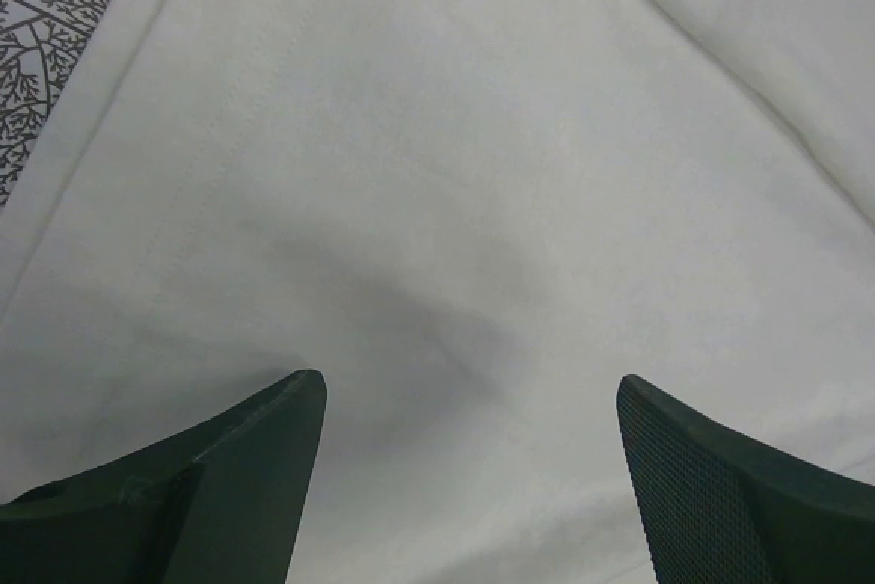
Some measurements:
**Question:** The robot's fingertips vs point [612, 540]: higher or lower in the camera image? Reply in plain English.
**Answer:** The robot's fingertips are higher in the camera image.

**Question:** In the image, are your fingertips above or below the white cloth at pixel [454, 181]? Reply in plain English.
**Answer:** The fingertips appear below the white cloth at pixel [454, 181] in the image.

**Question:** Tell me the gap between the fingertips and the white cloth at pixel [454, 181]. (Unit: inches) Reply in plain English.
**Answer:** Measured at the fingertips, my distance to the white cloth at pixel [454, 181] is 2.2 in.

